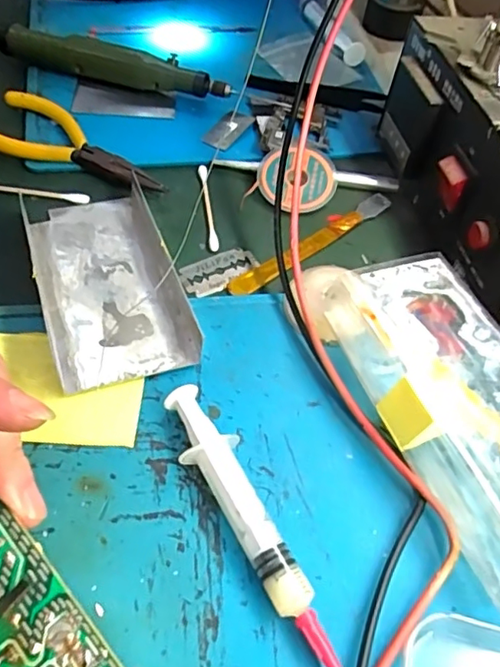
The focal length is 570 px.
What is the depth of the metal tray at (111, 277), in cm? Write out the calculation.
Edge pixels: (93, 202), (135, 378)
Real size ≈ 8.8 cm
Apparent size = √((135 - 93)² + (378 - 202)²) = 181 px
Distance = focal length · real size / apparent size = 570 · 8.8 / 181 = 27.7 cm
